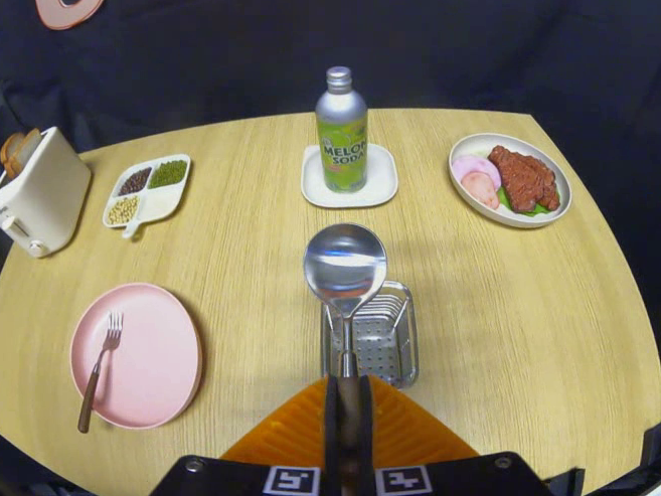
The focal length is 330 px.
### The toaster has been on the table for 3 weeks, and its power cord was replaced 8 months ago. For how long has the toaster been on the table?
The toaster has been on the table for 3 weeks.

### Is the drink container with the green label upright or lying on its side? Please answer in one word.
Upright

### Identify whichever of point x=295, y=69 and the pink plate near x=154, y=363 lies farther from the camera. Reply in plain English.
Looking at point x=295, y=69 and the pink plate near x=154, y=363, the one further back is point x=295, y=69.

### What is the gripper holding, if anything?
A metal ladle or large spoon

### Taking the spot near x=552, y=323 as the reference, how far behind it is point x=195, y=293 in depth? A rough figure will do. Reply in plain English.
The range offset of point x=195, y=293 beyond the spot near x=552, y=323 is 8cm.

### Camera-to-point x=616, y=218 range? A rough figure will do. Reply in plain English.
Looking through the camera, point x=616, y=218 is about 63cm away.

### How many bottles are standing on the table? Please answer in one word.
One

